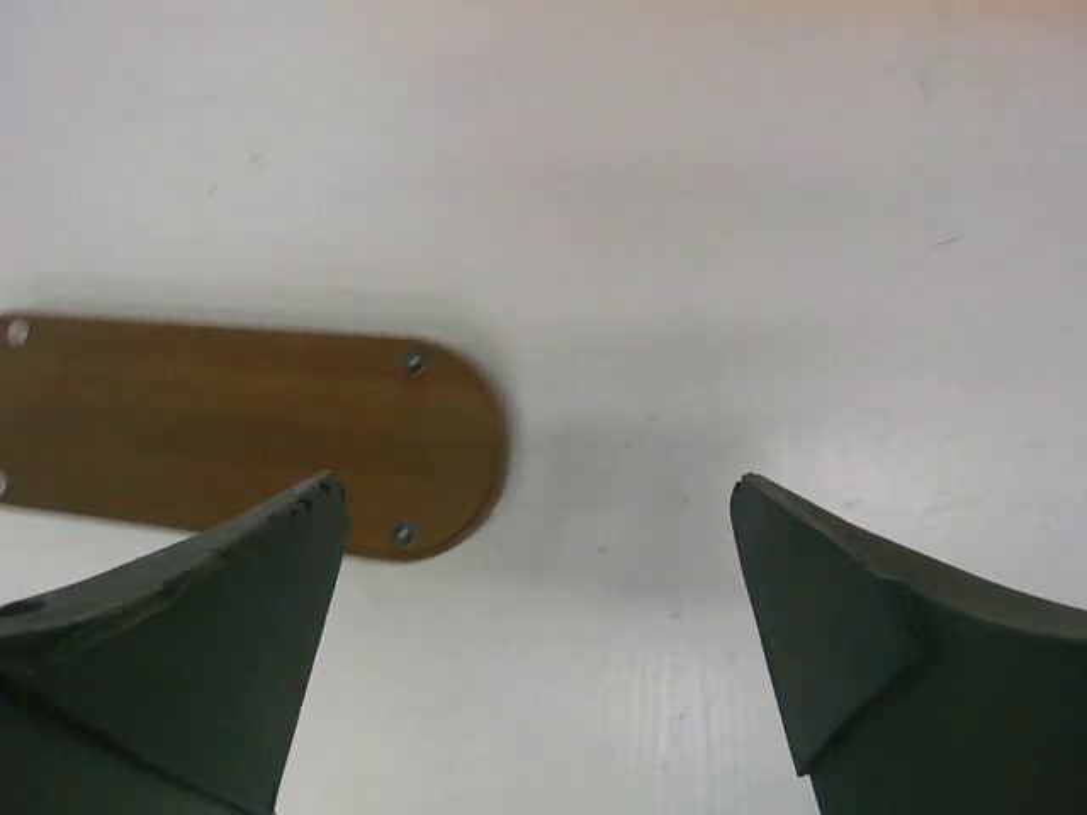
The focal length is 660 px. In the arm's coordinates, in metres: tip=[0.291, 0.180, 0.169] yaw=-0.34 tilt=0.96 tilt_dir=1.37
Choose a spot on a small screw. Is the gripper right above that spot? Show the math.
Small screw: pixel (401, 535)
Spot straight below the gripper: (610, 473)
Gap right in the image ~ -0.089 m
Gap up in the image ~ -0.026 m
Image right, in the arm's axes = (cos(yaw), sin(yaw)) = (cos(-0.34), sin(-0.34)) = (0.943, -0.333)
Image up, in the arm's axes = (-sin(yaw), cos(yaw)) = (0.333, 0.943)
Move = gap right * image right + gap up * image up = -0.089 * (0.943, -0.333) + (-0.026) * (0.333, 0.943) = (-0.093, 0.005) m
Target = tip + move = (0.291, 0.180) + (-0.093, 0.005) = (0.198, 0.185) m
Length of the move = sqrt((-0.093)**2 + 0.005**2) = 0.093 m
Lined up (within 0.02 m)? 0.093 >= 0.02, so no
